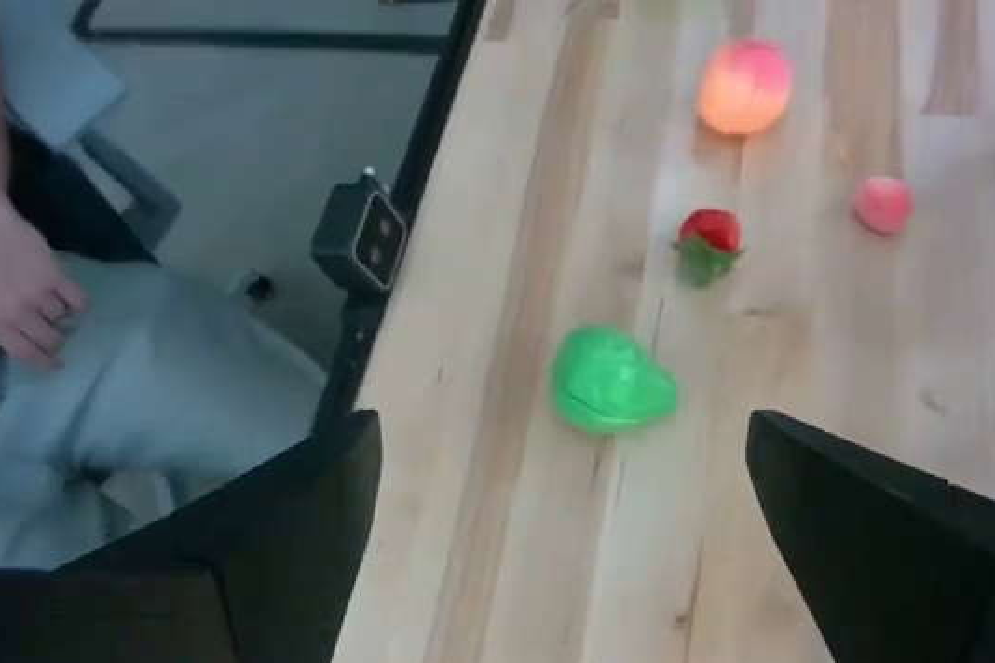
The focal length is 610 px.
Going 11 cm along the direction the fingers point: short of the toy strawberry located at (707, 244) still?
yes
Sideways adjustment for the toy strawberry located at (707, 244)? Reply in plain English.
The side offset from the fingertips to the toy strawberry located at (707, 244) works out to 8.0 cm right.
